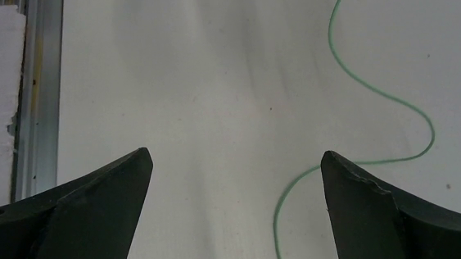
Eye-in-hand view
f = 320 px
The distance from the fingertips to the metal rail located at (36, 44) is 37cm.
